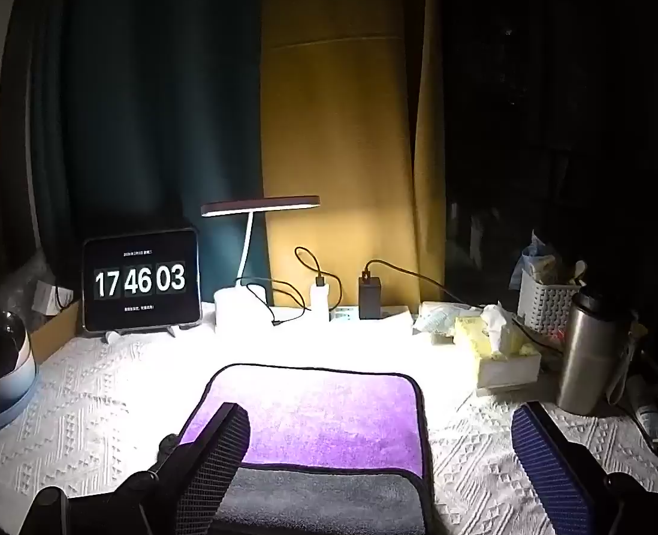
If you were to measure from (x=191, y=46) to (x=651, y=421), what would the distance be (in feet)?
3.15

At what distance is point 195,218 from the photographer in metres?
0.69

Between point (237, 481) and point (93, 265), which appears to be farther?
point (93, 265)

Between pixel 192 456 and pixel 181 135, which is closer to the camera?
pixel 192 456

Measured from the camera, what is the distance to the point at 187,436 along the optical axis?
40.4 centimetres

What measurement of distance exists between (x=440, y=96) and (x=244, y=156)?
356 mm

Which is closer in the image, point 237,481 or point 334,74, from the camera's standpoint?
point 237,481

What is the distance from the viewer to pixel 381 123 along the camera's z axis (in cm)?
55.1

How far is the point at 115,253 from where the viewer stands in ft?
2.14

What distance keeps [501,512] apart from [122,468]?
16.96 inches

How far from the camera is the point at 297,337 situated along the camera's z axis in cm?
64.0

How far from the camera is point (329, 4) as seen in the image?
490 mm

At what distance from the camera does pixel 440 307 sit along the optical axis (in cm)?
62.7

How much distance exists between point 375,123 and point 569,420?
0.53 metres

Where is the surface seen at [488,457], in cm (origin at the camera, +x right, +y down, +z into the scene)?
(17.8, 21.8, 35.3)

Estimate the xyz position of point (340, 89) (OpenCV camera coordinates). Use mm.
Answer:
(10, -286, 544)

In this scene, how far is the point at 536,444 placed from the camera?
84 mm

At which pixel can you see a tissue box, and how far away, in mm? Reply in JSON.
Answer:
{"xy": [500, 362], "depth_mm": 434}
